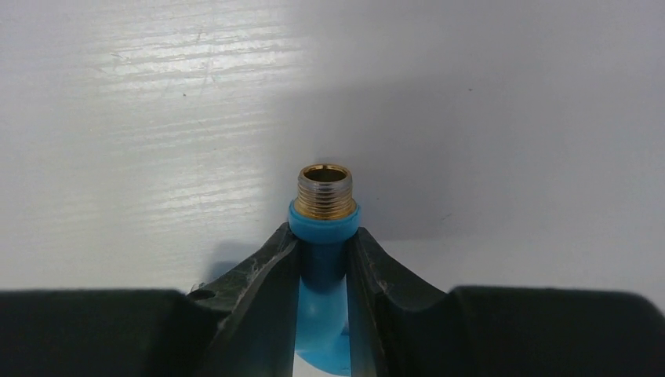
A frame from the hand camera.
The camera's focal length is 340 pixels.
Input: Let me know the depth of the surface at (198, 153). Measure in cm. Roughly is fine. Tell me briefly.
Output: In camera coordinates, the surface at (198, 153) has a depth of 14 centimetres.
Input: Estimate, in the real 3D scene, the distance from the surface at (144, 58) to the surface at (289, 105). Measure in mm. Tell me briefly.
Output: The estimated distance from the surface at (289, 105) to the surface at (144, 58) is 55 millimetres.
